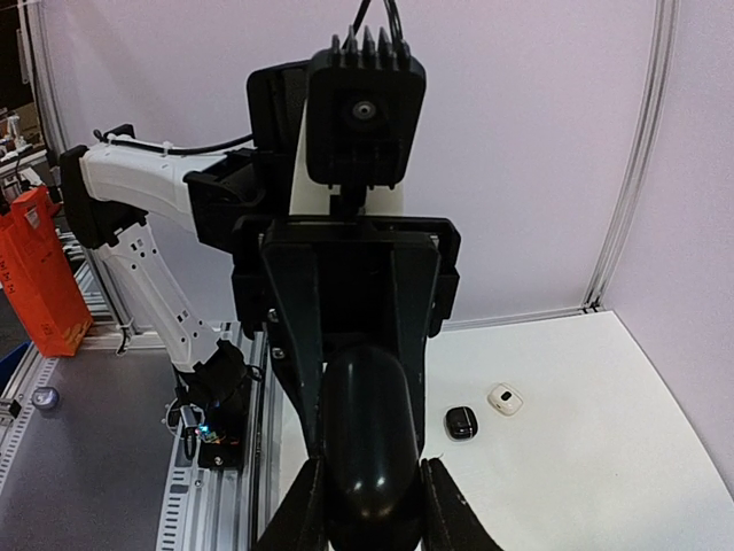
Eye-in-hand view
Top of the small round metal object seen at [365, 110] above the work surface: 19.3 inches
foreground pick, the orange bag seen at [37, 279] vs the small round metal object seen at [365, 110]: the small round metal object
